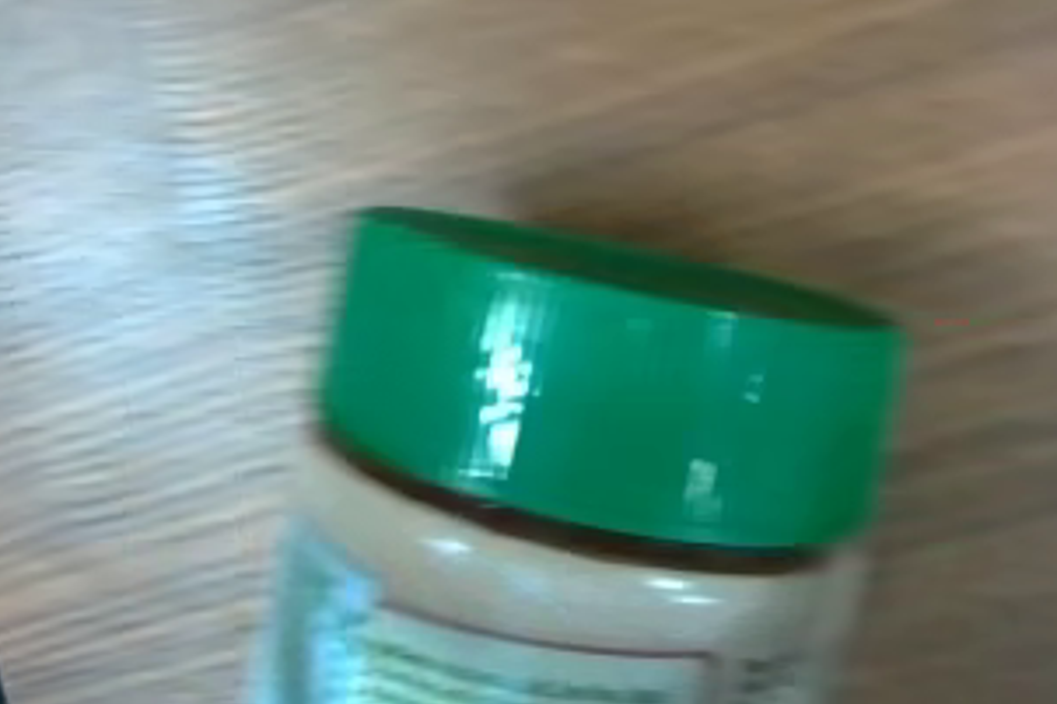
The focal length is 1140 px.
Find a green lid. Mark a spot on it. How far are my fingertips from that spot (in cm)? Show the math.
Where the fingertips would meet: at (561, 683), depth ≈ 9.5 cm
Green lid: at (635, 394), depth ≈ 11.6 cm
Forward = object depth − fingertip depth = 11.6 − 9.5 = 2.1 cm
Right of the fingertips ≈ 0.7 cm
Down from the fingertips ≈ -2.2 cm
Total distance = √(forward² + right² + down²) = √(2.1² + 0.7² + (-2.2)²) = 3.1 cm
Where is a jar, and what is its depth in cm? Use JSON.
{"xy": [582, 492], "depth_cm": 11.6}
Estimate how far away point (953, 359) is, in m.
0.167
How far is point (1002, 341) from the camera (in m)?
0.166
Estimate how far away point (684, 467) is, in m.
0.117
